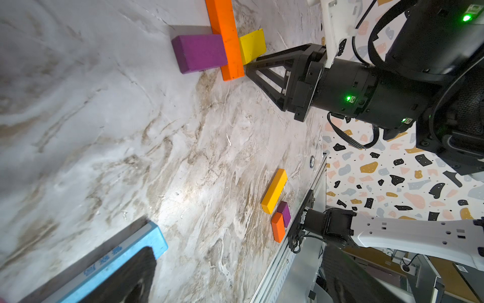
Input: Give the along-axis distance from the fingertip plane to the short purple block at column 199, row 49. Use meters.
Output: around 0.136 meters
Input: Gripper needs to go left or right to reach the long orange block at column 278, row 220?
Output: right
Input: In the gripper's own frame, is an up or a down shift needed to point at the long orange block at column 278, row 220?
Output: down
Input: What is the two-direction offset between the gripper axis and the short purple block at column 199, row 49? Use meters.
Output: left by 0.040 meters / up by 0.101 meters
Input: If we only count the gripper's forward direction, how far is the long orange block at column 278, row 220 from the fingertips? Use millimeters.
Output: around 209 millimeters
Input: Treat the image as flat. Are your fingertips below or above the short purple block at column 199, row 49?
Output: below
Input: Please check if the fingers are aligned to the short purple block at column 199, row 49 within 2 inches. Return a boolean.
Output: false
